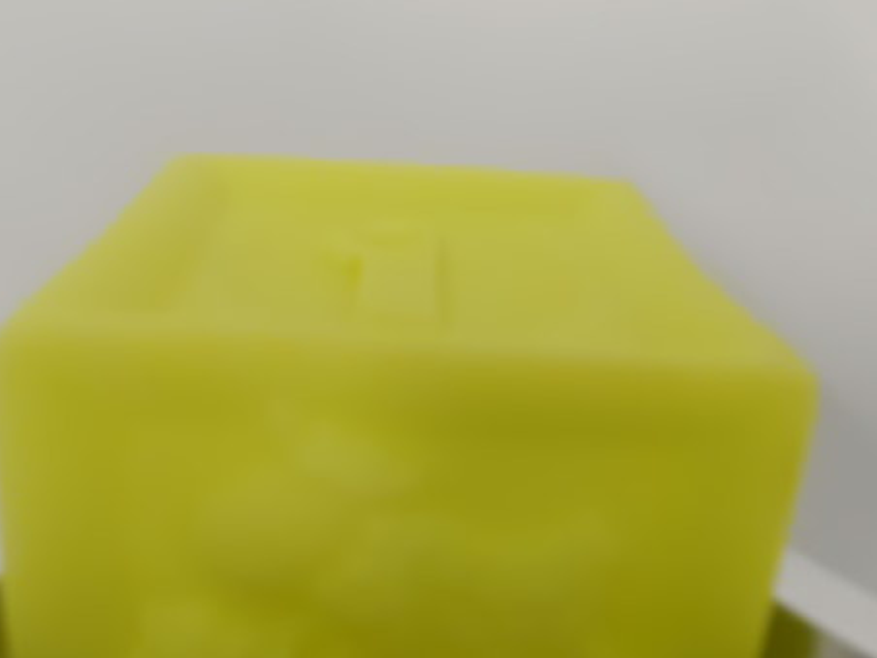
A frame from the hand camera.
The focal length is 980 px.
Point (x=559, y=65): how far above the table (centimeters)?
Roughly 0.0 cm
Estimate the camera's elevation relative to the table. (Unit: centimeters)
Roughly 22.4 cm
